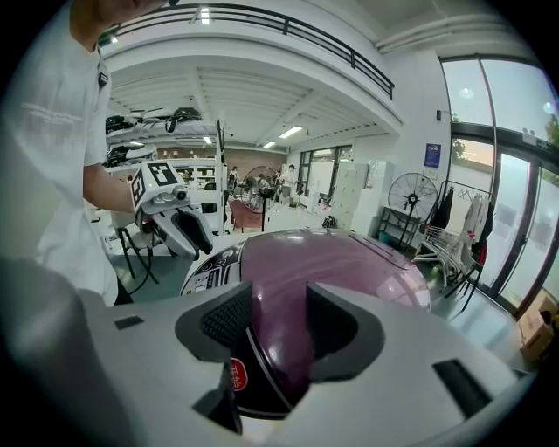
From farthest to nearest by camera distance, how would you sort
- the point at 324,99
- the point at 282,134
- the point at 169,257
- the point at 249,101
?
the point at 282,134, the point at 249,101, the point at 324,99, the point at 169,257

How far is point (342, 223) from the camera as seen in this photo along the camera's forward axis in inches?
126.79

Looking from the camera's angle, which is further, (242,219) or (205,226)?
(242,219)

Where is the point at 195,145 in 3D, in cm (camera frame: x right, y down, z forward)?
(-370.5, -326.4, 473.8)

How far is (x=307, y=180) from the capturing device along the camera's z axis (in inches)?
209.59

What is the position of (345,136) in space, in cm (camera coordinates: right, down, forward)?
(191.3, -245.9, 328.6)

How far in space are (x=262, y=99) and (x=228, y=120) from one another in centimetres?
170.4

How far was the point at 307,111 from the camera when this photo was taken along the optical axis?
98.20 inches

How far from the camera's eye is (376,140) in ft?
8.06

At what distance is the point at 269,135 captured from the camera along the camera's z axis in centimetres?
418.8

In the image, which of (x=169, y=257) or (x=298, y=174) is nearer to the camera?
(x=169, y=257)

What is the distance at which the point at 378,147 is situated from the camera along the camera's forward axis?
2.45 m

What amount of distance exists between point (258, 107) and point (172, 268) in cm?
350.4

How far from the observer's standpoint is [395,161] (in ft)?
7.03

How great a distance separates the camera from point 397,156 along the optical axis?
2.07 m

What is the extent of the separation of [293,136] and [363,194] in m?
3.50

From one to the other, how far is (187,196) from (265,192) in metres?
1.79

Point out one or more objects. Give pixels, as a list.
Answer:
- lid (349, 262)
